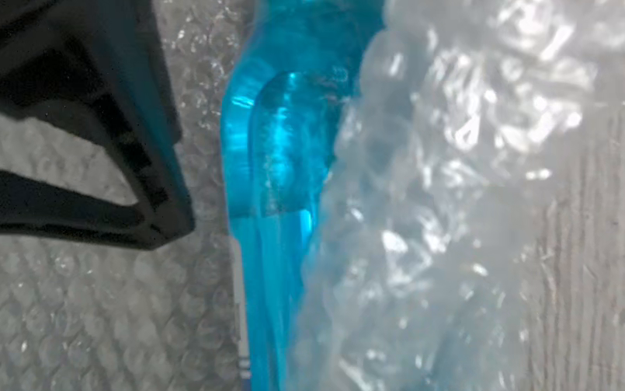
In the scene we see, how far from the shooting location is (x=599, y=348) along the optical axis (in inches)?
5.59

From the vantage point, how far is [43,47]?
65 mm

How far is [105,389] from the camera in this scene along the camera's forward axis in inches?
6.41

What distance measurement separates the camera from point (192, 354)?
158 millimetres

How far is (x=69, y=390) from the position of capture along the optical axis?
164mm

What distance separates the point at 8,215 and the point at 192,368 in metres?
0.074

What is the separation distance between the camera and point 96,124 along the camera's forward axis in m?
0.085

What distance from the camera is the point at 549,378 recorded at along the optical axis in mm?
146

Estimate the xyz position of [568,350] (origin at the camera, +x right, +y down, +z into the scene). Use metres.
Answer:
(0.070, 0.039, 0.144)

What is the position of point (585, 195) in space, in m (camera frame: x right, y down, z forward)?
(0.072, 0.000, 0.138)

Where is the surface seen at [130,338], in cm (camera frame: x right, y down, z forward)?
(-5.4, 4.0, 16.0)

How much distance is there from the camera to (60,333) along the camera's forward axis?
0.530 feet

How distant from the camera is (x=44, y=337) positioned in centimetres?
16.3
